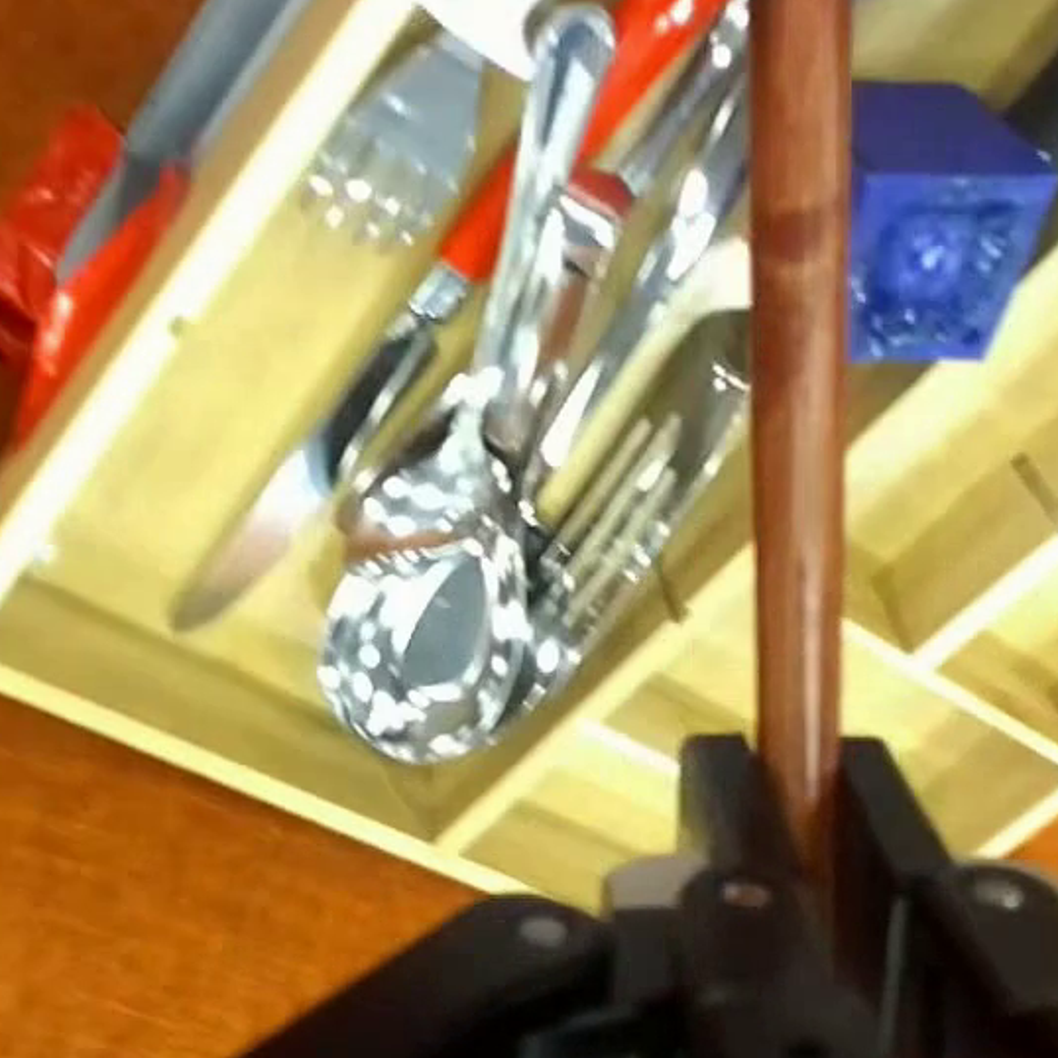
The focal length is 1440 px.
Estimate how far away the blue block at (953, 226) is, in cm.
30.3
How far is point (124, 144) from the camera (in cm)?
41.5
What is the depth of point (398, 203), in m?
0.304
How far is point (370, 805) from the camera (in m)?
0.403
